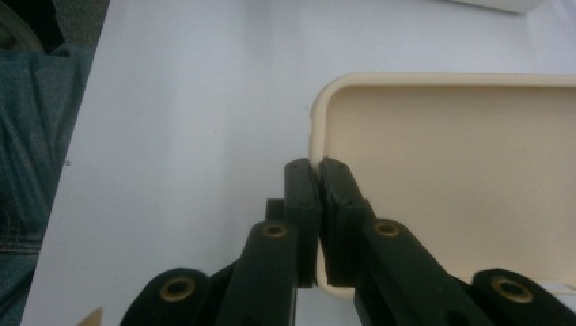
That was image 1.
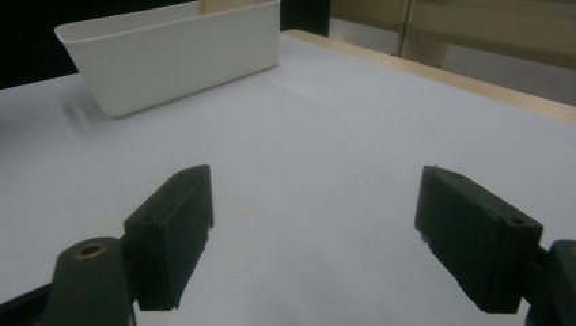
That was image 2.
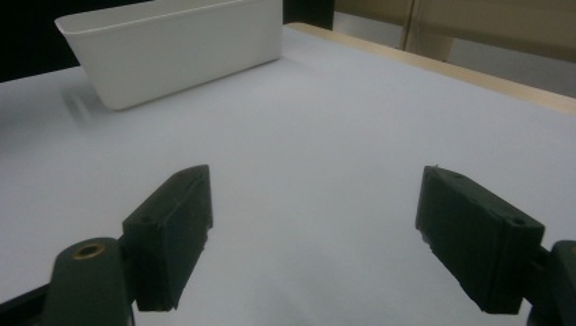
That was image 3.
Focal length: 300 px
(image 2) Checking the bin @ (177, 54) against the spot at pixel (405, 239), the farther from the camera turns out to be the bin @ (177, 54).
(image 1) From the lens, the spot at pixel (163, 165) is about 177 millimeters away.
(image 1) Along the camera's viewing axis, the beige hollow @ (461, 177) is 98 millimeters out.
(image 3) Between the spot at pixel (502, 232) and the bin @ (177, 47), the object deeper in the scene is the bin @ (177, 47).
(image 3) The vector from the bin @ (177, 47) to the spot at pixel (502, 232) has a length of 371 millimeters.
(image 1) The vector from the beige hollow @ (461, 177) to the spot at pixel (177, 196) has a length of 144 millimeters.
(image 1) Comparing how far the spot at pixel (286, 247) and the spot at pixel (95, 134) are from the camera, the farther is the spot at pixel (95, 134).
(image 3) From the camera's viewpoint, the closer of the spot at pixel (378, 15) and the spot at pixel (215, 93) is the spot at pixel (215, 93).
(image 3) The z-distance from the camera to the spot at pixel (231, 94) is 377 millimeters.
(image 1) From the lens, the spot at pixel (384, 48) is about 246 millimeters away.
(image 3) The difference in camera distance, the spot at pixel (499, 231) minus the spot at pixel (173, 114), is -276 millimeters.
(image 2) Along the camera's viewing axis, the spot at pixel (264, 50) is 430 millimeters out.
